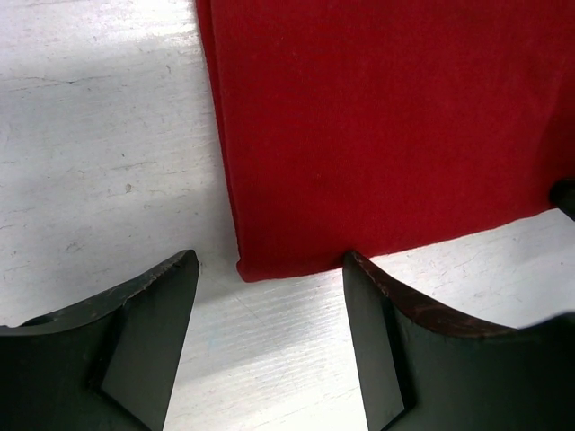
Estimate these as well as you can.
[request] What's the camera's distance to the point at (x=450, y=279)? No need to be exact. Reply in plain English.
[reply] The range from the camera to the point at (x=450, y=279) is 20 centimetres.
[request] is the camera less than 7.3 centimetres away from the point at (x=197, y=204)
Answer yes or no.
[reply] No
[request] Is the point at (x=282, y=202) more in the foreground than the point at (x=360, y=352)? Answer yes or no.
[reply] No
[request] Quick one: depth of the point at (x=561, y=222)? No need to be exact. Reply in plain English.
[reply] From the lens, the point at (x=561, y=222) is about 22 centimetres away.
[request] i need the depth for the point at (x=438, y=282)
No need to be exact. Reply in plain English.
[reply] The point at (x=438, y=282) sits 20 centimetres from the camera.
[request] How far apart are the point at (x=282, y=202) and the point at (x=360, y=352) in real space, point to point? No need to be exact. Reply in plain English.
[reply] The point at (x=282, y=202) and the point at (x=360, y=352) are 7 centimetres apart.
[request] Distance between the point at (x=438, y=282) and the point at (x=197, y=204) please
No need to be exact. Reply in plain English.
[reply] From the point at (x=438, y=282) to the point at (x=197, y=204) it is 14 centimetres.
